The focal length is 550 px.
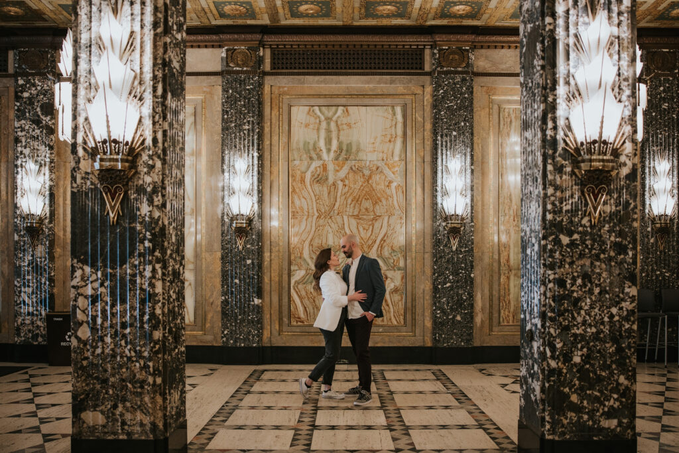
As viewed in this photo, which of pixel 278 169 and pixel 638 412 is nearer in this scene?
pixel 638 412

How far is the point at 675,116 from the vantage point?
7984mm

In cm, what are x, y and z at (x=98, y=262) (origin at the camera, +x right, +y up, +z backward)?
(-163, -25, -372)

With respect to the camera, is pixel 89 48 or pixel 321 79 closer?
pixel 89 48

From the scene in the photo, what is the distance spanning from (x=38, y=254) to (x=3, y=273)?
0.64 m

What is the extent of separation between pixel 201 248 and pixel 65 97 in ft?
10.0

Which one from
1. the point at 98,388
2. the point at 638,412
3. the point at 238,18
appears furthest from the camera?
the point at 238,18

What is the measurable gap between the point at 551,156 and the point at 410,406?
2.92 metres

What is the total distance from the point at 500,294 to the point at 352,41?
13.8 feet

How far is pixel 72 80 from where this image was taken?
3850 millimetres

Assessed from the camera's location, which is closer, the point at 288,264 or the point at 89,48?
the point at 89,48

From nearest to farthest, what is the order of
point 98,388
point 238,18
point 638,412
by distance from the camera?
1. point 98,388
2. point 638,412
3. point 238,18

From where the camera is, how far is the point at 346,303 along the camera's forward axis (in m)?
5.34

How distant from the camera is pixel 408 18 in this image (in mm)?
7594

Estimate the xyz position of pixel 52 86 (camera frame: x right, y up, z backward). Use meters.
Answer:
(-4.16, 2.02, -7.97)

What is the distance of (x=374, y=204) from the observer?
25.7 ft

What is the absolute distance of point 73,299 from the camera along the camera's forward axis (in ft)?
12.2

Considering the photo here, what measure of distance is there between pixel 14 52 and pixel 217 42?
3.01 metres

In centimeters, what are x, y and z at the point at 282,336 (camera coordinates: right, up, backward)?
(-81, -155, -779)

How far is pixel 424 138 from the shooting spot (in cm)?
788

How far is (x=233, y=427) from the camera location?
4.73m

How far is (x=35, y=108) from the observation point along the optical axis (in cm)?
794

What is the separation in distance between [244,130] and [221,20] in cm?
154
